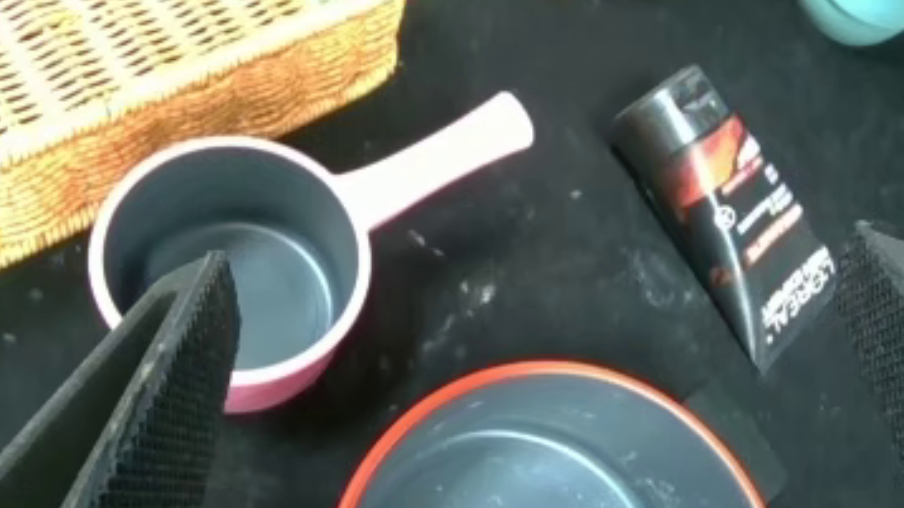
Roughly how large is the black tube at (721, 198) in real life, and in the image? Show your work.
True size ≈ 12.6 cm
Edges: (652, 92), (804, 325)
Size in pixels = √((804 - 652)² + (325 - 92)²) = 278 px
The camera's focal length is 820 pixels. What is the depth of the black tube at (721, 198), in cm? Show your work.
Distance = focal length · true size / size in pixels = 820 · 12.6 / 278 = 37.2 cm
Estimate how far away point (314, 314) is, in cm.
31.4
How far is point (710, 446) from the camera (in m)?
0.268
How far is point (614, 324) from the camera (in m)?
0.350
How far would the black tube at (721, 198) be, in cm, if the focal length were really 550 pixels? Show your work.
Distance = focal length · true size / size in pixels = 550 · 12.6 / 278 = 24.9 cm
